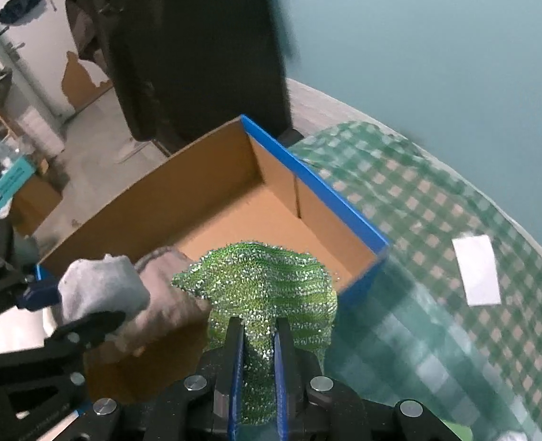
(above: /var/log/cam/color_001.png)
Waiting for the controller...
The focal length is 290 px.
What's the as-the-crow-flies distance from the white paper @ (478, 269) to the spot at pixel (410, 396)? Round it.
~20 in.
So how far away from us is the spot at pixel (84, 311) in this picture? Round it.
~6 in.
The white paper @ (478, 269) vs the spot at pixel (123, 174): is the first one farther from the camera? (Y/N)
N.
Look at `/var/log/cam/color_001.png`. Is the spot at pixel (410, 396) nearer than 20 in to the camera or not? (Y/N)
Y.
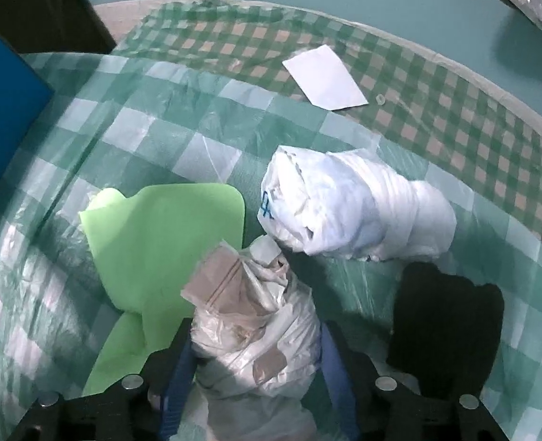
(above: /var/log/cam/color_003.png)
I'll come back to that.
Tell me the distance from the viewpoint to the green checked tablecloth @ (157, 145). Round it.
~7 in.
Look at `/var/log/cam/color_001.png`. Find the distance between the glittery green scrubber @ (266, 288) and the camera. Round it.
~4 in.
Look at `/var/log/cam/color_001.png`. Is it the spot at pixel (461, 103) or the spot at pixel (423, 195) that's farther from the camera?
The spot at pixel (423, 195).
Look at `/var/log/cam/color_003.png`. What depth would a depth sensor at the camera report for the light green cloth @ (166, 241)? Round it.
~6 in.
